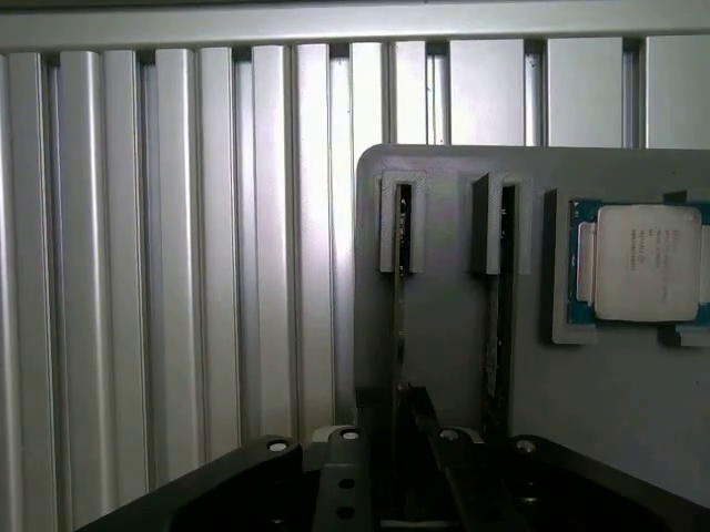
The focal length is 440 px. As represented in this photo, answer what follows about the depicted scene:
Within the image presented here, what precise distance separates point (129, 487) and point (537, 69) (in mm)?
241

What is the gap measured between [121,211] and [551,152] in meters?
0.174

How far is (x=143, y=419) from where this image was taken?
0.589 ft

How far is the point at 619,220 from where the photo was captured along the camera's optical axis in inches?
6.12

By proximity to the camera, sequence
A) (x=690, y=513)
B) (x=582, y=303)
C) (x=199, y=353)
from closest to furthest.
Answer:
(x=690, y=513) < (x=582, y=303) < (x=199, y=353)

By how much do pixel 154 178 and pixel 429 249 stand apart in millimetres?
116

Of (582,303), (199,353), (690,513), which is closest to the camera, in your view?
(690,513)

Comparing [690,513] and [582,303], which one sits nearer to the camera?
[690,513]

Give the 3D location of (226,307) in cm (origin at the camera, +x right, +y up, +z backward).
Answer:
(-5.2, -1.5, -17.8)

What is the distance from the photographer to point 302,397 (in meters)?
0.178

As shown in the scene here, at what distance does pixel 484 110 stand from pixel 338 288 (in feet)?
0.303

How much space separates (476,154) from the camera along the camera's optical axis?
0.170 m

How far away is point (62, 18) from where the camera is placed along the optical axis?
0.179 meters

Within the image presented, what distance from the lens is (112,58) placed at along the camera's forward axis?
17.8cm

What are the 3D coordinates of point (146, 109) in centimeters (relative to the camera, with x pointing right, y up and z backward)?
(-8.6, 6.7, -18.0)

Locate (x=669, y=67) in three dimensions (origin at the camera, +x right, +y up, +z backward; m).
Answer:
(0.126, 0.082, -0.173)

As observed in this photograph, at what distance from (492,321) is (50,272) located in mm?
179

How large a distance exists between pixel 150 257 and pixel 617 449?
0.204m

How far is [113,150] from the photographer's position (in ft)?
0.586

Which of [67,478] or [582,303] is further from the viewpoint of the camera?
[67,478]

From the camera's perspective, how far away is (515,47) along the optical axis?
0.174 m

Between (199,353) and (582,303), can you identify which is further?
(199,353)

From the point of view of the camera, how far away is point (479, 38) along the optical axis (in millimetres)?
175
